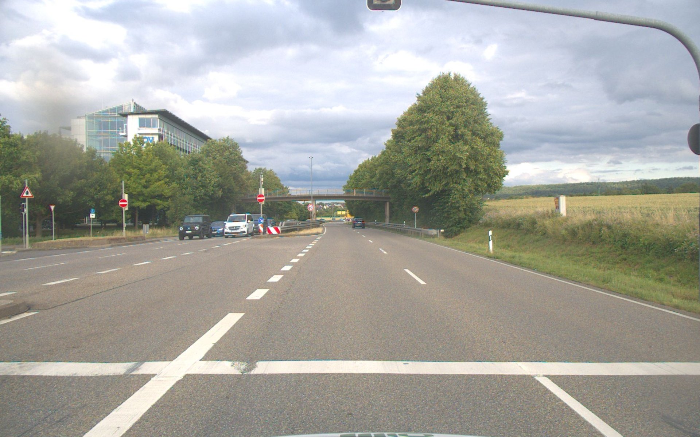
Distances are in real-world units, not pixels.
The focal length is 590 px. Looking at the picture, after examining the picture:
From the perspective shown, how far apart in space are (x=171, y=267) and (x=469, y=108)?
37.8 m

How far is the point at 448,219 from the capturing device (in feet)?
164

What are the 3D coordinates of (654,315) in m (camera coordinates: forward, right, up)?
(9.57, 4.86, -1.55)

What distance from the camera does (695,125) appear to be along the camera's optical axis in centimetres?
1151

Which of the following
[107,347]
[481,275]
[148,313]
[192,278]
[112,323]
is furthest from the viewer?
[481,275]

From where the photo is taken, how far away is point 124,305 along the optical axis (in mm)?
10264

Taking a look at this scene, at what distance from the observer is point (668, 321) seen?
8.92 m

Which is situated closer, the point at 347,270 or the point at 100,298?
the point at 100,298

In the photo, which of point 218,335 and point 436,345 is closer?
point 436,345

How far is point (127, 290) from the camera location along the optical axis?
12.4m

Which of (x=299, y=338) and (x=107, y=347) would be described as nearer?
(x=107, y=347)

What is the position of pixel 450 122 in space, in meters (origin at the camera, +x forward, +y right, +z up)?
(48.08, 7.70, 7.24)

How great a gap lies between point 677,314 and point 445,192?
4024cm

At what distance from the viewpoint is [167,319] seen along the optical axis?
351 inches

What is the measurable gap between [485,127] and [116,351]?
151 feet

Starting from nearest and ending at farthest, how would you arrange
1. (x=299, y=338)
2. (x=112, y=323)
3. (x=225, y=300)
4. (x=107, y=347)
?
1. (x=107, y=347)
2. (x=299, y=338)
3. (x=112, y=323)
4. (x=225, y=300)

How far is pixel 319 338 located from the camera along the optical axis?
7465 millimetres

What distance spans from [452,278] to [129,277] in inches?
331

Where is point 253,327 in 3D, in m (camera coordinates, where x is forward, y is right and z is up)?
(8.15, -1.41, -1.49)

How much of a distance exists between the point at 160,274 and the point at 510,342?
10955 millimetres

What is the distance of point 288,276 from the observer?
15.4 meters

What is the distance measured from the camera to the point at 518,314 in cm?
955

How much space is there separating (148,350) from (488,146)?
45455 mm
